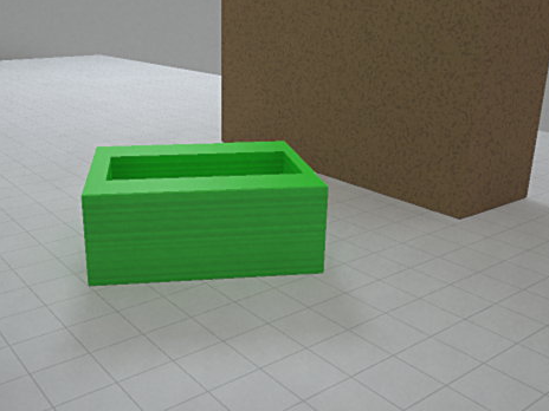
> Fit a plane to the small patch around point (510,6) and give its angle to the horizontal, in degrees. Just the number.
90
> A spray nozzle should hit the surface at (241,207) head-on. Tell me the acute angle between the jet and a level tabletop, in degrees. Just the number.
0
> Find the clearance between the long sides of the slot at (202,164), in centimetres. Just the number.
4.0
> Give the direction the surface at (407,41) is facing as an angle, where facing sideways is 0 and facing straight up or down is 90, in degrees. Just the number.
0
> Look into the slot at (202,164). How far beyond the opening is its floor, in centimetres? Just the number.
1.1
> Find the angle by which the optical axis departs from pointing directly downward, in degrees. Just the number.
71
